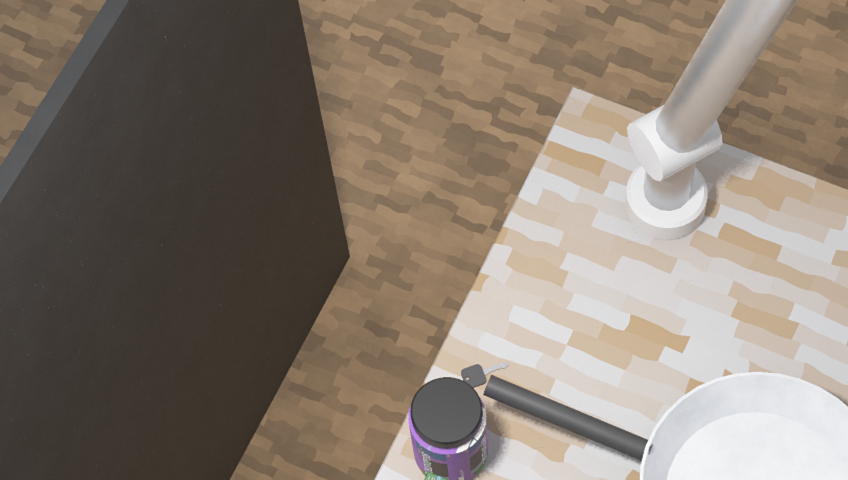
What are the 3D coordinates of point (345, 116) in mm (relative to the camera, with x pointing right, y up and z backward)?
(-123, 194, -2939)

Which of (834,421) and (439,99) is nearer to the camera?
(834,421)

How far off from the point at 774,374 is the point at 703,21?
48.25 inches

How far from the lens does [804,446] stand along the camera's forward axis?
73.50 inches

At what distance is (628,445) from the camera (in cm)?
183.2

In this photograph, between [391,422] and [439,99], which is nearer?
[391,422]

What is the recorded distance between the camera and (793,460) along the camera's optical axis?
1.86 metres

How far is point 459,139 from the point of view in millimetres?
2910

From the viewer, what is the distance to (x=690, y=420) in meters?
1.87

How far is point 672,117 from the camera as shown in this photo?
5.799 ft

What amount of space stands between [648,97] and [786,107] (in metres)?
0.21

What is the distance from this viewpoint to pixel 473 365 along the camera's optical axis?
6.316 ft

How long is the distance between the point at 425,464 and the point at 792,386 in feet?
1.22

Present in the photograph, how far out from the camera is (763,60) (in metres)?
2.94

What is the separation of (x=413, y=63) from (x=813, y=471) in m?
1.29

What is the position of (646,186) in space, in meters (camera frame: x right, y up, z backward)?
(0.231, 0.055, -1.942)

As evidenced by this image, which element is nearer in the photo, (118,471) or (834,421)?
(834,421)
